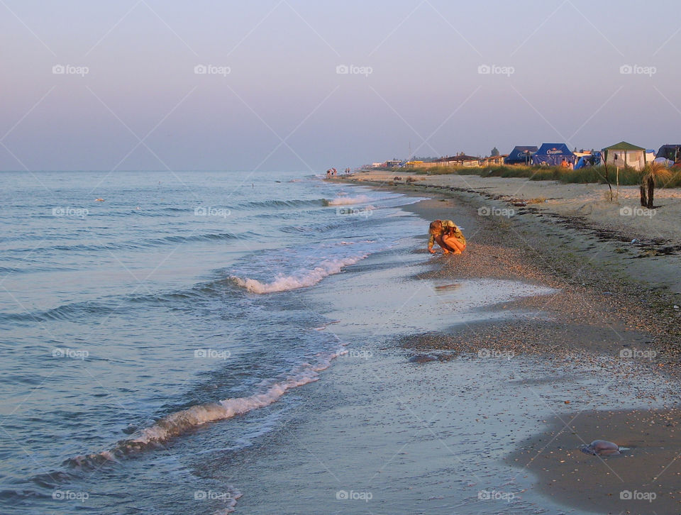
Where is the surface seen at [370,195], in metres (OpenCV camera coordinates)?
(2.59, -5.33, 57.25)

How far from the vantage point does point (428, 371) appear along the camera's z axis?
7.06 metres

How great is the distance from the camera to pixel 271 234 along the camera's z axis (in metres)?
27.7

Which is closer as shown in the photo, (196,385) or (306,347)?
(196,385)

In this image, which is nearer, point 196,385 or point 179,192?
point 196,385

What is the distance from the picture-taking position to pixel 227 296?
512 inches

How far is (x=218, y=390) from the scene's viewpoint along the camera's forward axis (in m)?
7.05

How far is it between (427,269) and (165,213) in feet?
97.0

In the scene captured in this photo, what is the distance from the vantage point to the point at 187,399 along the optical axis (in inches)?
269

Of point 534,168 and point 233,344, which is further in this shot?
point 534,168

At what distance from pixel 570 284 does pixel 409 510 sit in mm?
7934

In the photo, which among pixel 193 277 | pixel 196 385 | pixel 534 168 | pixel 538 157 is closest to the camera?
pixel 196 385

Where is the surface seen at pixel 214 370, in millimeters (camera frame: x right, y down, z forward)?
(-1470, 1321, 7785)

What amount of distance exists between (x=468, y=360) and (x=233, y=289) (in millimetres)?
7417

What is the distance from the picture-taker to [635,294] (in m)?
9.76

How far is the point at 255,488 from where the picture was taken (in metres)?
4.63

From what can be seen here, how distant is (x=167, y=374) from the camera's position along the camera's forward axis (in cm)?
772

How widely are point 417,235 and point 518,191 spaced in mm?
19882

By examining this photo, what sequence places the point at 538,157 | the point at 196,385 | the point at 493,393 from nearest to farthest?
the point at 493,393 → the point at 196,385 → the point at 538,157

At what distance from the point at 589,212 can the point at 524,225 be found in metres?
2.22

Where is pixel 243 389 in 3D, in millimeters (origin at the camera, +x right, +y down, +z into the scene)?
(-1020, 1394, 7027)

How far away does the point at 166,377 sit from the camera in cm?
761

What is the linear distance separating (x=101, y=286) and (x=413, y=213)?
65.5ft
